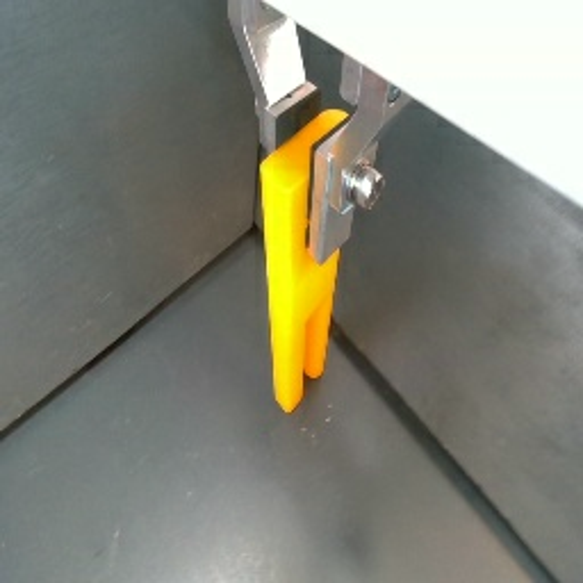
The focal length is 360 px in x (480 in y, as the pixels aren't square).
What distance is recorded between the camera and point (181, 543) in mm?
209

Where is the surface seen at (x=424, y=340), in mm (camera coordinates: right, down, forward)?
(89, 22, 227)

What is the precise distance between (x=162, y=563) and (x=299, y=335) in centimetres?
12.7

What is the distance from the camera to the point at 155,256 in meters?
0.268

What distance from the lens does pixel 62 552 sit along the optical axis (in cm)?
20.7

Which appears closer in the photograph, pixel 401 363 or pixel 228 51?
pixel 401 363

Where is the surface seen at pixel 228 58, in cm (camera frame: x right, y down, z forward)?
(-4.4, -14.1, 28.3)

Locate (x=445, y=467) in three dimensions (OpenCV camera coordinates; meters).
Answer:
(0.102, 0.083, 0.225)

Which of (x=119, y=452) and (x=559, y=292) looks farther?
(x=119, y=452)

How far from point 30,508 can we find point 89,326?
0.297 ft

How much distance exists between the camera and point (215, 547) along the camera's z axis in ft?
0.681

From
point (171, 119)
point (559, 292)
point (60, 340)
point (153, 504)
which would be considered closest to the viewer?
point (559, 292)

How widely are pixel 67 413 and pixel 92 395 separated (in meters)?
0.018

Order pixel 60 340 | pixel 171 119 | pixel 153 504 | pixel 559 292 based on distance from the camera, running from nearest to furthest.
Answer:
pixel 559 292 → pixel 153 504 → pixel 60 340 → pixel 171 119

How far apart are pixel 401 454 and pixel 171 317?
0.182m

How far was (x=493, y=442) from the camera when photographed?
20.6 centimetres

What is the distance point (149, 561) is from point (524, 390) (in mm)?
226

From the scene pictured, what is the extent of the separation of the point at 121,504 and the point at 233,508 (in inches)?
2.73

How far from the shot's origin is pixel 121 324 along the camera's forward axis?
0.854ft

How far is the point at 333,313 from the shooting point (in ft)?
0.855

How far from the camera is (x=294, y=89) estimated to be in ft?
0.429

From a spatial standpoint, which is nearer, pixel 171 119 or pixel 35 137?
pixel 35 137

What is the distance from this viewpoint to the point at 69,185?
23.8 cm
